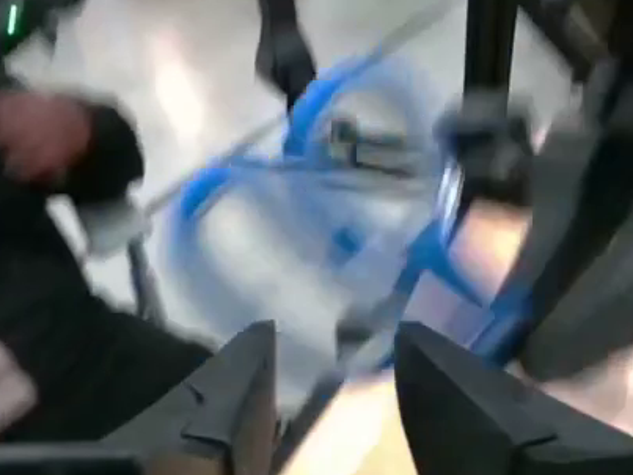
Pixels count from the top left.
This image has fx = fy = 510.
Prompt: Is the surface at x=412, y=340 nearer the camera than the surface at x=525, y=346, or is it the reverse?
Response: The nearer to the camera, of the surface at x=412, y=340 and the surface at x=525, y=346, is the surface at x=412, y=340.

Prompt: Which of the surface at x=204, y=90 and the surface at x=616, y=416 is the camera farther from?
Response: Comparing the surface at x=616, y=416 and the surface at x=204, y=90, the more distant object is the surface at x=204, y=90.

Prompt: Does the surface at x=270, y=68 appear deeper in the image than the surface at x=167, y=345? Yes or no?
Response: no

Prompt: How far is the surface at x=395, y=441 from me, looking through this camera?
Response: In this image, the depth of the surface at x=395, y=441 is roughly 0.368 meters.

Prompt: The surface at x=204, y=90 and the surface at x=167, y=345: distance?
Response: The 3D distance between the surface at x=204, y=90 and the surface at x=167, y=345 comes to 2.862 meters.

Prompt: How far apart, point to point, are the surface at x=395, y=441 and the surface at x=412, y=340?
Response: The 3D distance between the surface at x=395, y=441 and the surface at x=412, y=340 comes to 0.304 meters.

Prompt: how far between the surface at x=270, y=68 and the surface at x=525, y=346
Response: The surface at x=270, y=68 and the surface at x=525, y=346 are 0.539 meters apart.

